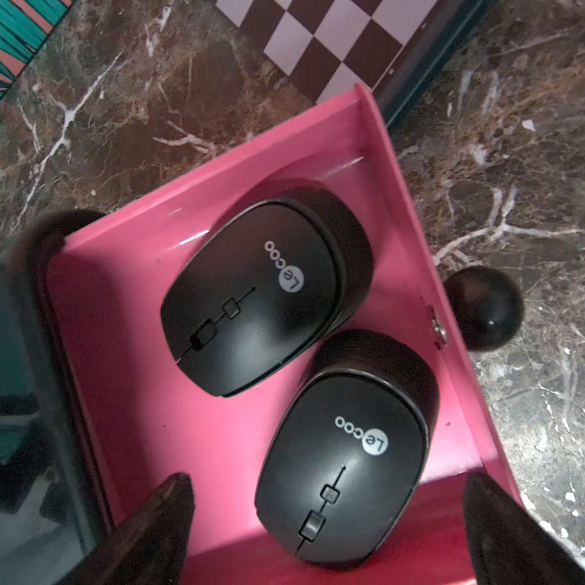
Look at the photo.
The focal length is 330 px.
* **the front-corner mouse at (346, 455) forward separation from the jaw tips along the gripper's axis:** 2.4 cm.
* **the front-corner mouse at (346, 455) left/right from fingers:** Right 0.8 cm.
